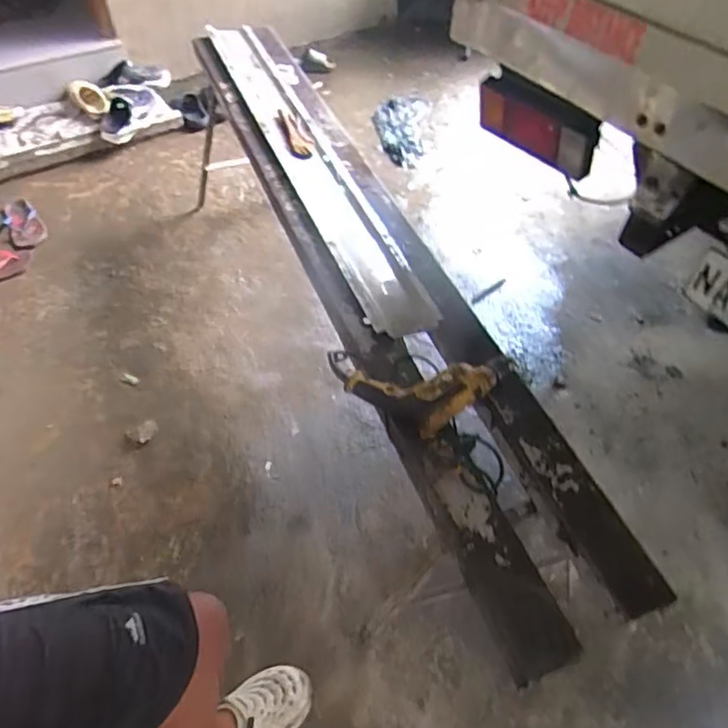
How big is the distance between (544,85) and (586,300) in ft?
2.96

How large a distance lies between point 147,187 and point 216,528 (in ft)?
4.49

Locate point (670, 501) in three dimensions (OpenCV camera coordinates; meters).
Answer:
(0.794, 0.356, 1.488)

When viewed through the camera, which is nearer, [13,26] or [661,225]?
[661,225]

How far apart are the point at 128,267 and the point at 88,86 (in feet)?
2.90

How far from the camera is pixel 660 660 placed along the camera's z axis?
1.26 m

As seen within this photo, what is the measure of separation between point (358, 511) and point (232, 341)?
0.68 meters

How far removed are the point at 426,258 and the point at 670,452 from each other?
0.91 meters

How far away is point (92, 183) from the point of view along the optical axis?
218.1cm

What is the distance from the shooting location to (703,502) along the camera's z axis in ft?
4.93

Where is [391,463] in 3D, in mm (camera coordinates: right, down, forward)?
(73, 266, 1541)

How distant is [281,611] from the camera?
1.28m

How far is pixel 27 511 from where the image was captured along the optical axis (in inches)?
53.76

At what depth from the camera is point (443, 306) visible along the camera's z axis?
4.069 feet

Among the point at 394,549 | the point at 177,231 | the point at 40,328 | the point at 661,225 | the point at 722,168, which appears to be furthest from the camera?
the point at 177,231

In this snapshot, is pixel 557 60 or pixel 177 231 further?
pixel 177 231

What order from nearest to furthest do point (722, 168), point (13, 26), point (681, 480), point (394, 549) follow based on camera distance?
point (722, 168)
point (394, 549)
point (681, 480)
point (13, 26)

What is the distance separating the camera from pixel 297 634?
125.6 cm

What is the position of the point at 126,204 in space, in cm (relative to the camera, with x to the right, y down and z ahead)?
(-86.2, -58.1, 208.9)

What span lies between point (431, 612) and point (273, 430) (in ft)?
2.03

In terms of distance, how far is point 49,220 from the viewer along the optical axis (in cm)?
198.5

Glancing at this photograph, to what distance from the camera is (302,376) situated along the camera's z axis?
169.1cm

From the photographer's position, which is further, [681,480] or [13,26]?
[13,26]
